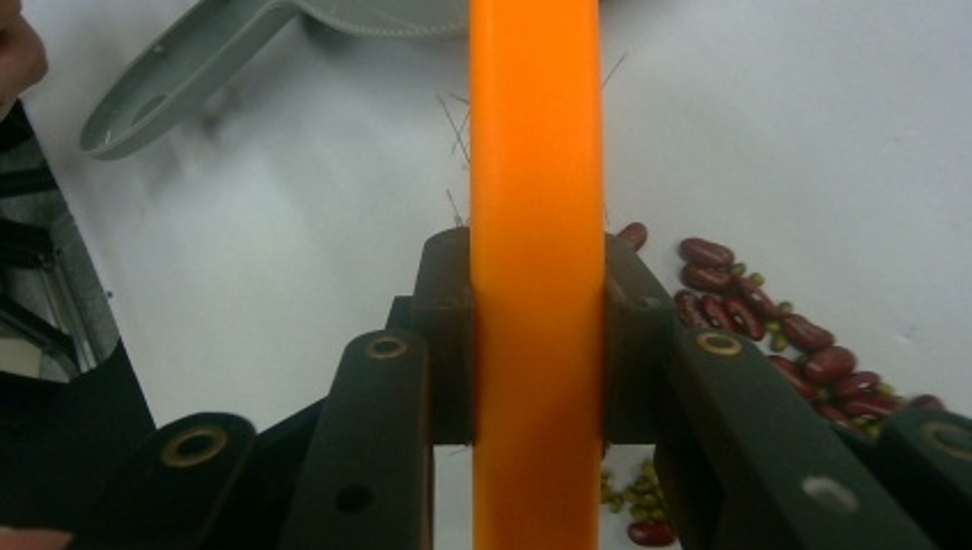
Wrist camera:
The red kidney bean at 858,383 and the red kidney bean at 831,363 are 0.3 in apart.
